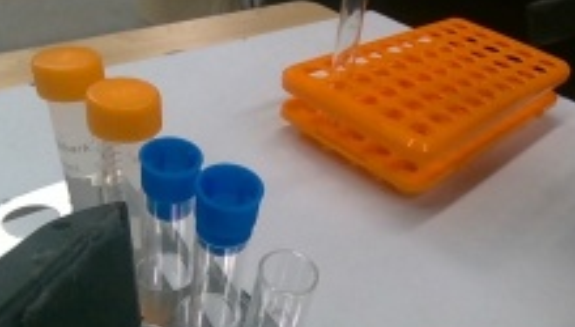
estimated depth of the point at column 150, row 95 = 6.8 in
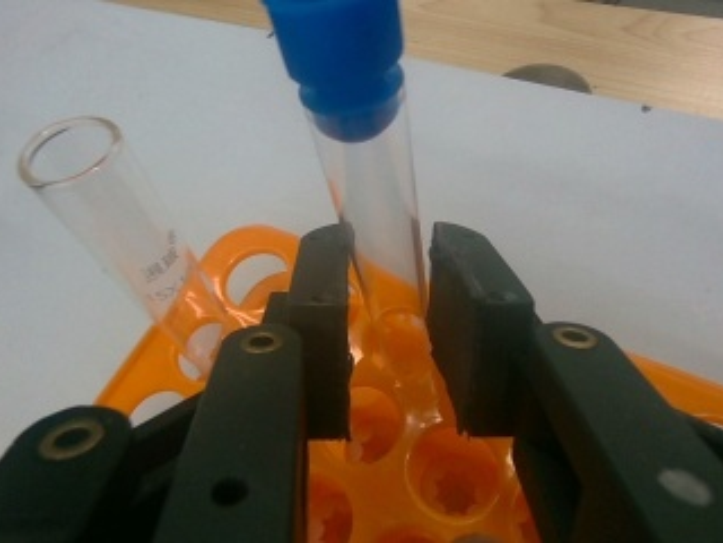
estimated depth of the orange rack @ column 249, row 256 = 5.7 in
